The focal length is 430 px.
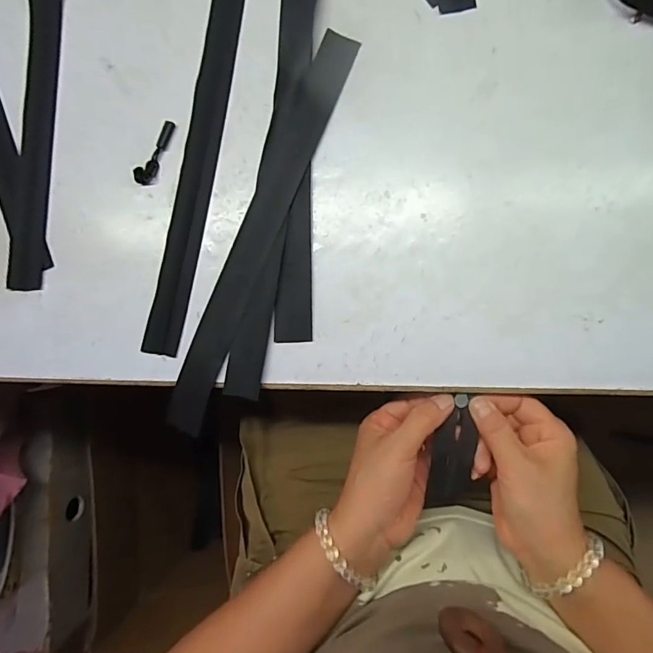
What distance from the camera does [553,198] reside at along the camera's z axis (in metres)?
0.315

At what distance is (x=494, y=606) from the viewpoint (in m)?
0.296

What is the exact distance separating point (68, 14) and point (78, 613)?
816mm

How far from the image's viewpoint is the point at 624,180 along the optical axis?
309mm

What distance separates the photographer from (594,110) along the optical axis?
1.021ft

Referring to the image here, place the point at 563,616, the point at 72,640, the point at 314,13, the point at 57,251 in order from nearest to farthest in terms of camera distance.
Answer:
1. the point at 563,616
2. the point at 314,13
3. the point at 57,251
4. the point at 72,640

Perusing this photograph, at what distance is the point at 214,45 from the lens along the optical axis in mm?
362

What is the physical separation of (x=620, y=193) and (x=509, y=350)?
14.8 centimetres

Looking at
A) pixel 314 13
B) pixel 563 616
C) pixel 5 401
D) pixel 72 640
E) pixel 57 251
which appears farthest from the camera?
pixel 72 640

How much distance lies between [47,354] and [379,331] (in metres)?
0.280

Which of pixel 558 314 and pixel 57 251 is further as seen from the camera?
pixel 57 251

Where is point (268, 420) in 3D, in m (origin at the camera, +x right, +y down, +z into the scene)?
(-0.062, 0.102, 0.498)

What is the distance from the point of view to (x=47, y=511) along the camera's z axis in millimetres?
733

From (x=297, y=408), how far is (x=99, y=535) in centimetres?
48.7

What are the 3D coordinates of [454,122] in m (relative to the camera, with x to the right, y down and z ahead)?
(0.103, -0.164, 0.326)

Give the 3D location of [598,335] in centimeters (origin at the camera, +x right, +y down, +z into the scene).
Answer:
(20.6, 0.6, 31.4)

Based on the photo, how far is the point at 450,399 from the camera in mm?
336

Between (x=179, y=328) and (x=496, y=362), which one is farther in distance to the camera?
(x=179, y=328)

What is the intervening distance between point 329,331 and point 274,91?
207 mm

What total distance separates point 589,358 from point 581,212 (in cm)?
11.2

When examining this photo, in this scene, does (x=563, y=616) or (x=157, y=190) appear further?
(x=157, y=190)

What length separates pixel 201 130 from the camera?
0.365m

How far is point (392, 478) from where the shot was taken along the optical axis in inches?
12.35
